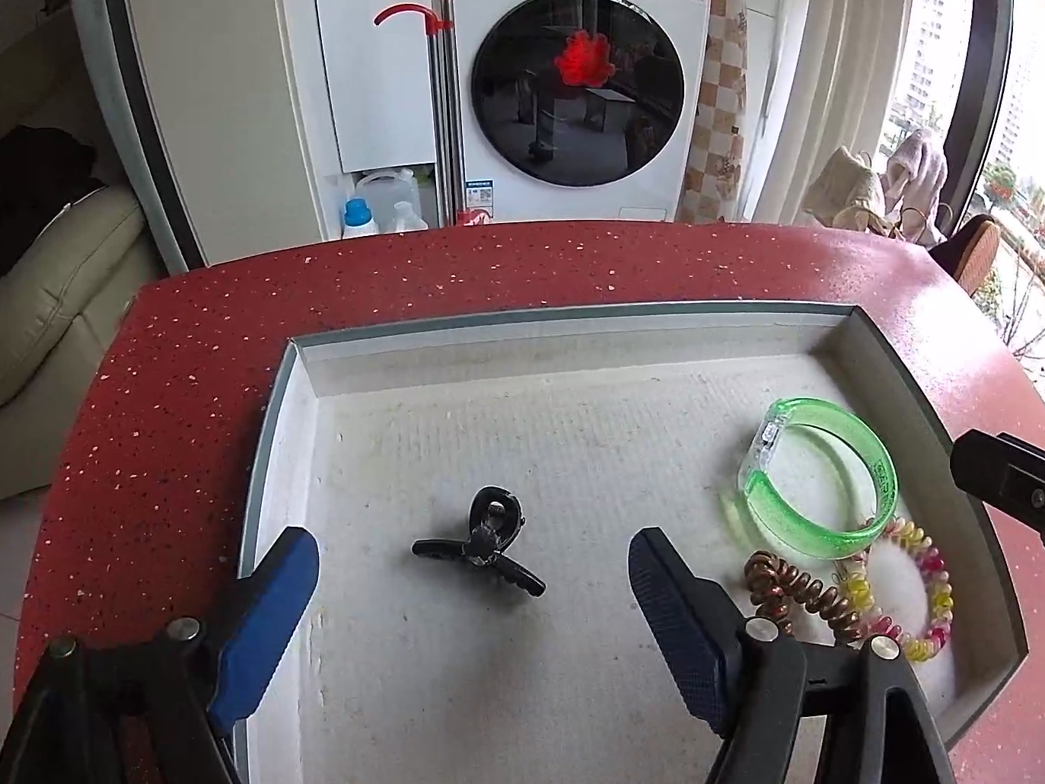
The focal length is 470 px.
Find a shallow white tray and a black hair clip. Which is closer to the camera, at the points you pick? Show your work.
Shallow white tray: pixel (444, 723), depth ≈ 12.0 cm
Black hair clip: pixel (495, 520), depth ≈ 14.6 cm
Compare the depths: 12.0 < 14.6
Closer: shallow white tray
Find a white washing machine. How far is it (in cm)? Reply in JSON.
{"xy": [579, 25], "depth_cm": 73.0}
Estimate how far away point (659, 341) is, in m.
0.199
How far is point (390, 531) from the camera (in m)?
0.164
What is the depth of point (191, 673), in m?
0.061
